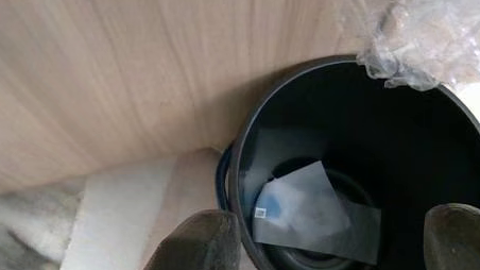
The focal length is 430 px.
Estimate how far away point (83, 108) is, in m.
0.42
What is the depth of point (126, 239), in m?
0.67
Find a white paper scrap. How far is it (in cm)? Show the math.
Location: (313, 215)
Edges: (258, 196), (380, 219)
Span in pixels = sqrt((380 - 258)^2 + (219 - 196)^2) = 124 px
True span ≈ 20.1 cm
Depth = focal length * true span / span in pixels = 430 * 20.1 / 124 = 69.7 cm
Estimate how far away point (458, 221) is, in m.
0.09
